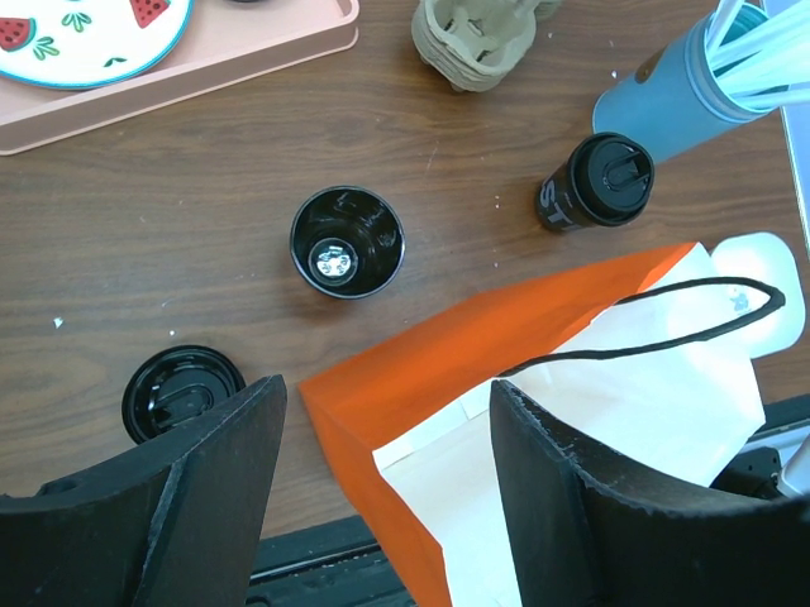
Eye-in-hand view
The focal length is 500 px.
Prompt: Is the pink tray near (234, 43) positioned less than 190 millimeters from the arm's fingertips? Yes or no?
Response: no

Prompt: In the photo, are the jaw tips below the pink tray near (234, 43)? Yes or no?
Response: yes

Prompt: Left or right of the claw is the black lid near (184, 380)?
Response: left

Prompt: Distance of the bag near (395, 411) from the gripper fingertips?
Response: roughly 92 millimeters

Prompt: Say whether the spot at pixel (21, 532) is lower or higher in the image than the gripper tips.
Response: lower

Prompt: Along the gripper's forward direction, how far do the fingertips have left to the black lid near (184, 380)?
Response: roughly 145 millimeters

